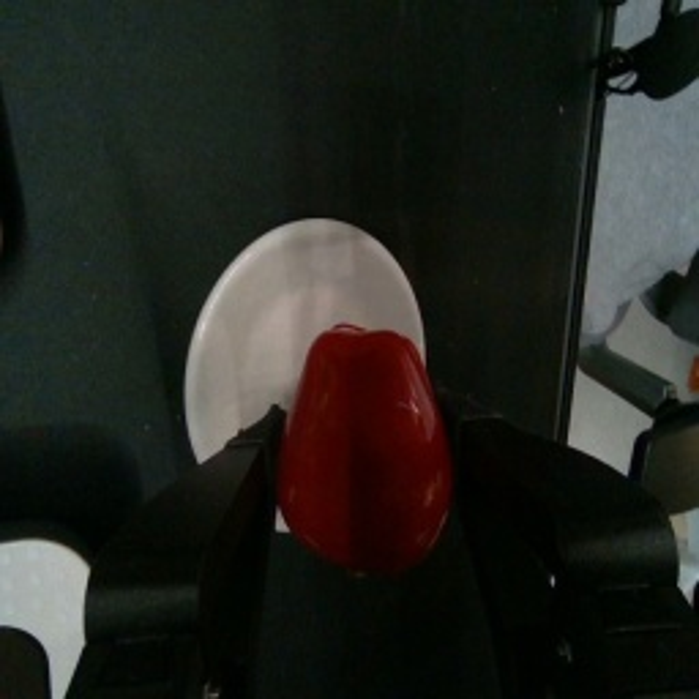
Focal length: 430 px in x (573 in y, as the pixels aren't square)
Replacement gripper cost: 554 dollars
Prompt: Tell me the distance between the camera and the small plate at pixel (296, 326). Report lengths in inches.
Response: 7.0 inches

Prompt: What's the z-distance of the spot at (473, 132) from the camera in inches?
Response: 8.0 inches

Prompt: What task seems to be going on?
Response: Pick and place

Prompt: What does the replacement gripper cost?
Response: The replacement gripper costs 554 dollars.

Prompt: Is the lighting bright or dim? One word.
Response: Dim

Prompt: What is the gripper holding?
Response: The gripper is holding a shiny red object that looks like a pepper.

